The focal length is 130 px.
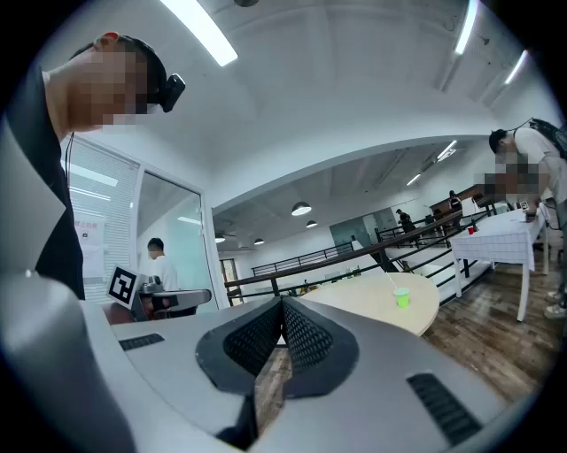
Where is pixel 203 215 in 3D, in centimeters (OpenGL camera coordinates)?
(-115.7, 17.9, -175.0)

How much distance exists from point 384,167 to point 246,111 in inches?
220.64

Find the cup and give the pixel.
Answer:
(403, 298)

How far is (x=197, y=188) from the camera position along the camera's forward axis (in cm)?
172.3

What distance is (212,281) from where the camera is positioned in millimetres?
1551

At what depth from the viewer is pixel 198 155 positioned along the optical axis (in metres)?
1.972

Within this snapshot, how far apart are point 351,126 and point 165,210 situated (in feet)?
9.016

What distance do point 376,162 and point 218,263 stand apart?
5884 millimetres

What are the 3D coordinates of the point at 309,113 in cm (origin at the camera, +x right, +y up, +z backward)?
(42.5, 189.1, -179.3)

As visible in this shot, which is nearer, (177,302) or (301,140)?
(177,302)

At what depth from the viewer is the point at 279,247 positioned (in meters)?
6.846

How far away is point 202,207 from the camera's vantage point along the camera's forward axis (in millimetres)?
1771

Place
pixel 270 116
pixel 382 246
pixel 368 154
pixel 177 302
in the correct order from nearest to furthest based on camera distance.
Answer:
pixel 177 302 → pixel 382 246 → pixel 368 154 → pixel 270 116

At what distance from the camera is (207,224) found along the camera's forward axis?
1765mm

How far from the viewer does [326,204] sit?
6845 millimetres

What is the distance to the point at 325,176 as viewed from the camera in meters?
4.636

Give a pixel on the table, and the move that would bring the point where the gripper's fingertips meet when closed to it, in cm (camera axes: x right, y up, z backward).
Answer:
[372, 296], offset (57.2, -38.8, -60.0)

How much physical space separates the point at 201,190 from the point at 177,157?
633mm

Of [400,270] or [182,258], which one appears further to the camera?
[400,270]
